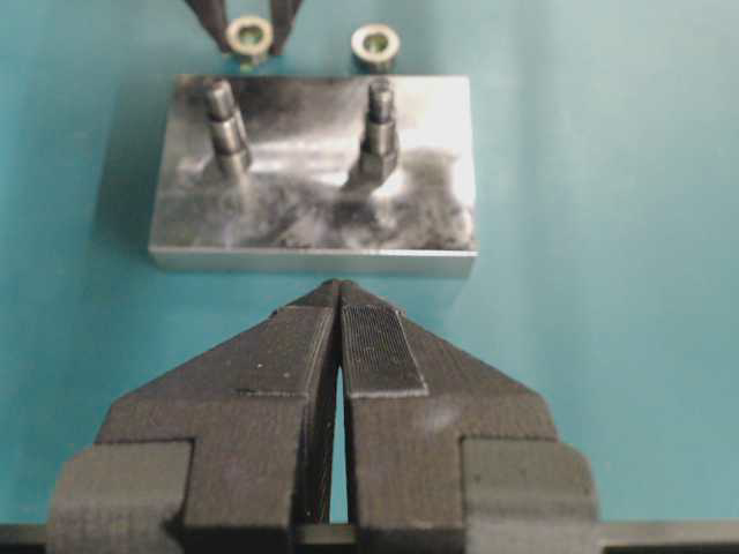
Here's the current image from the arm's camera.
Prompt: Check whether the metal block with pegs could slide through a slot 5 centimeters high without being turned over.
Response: no

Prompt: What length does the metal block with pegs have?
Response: 14.7 centimeters

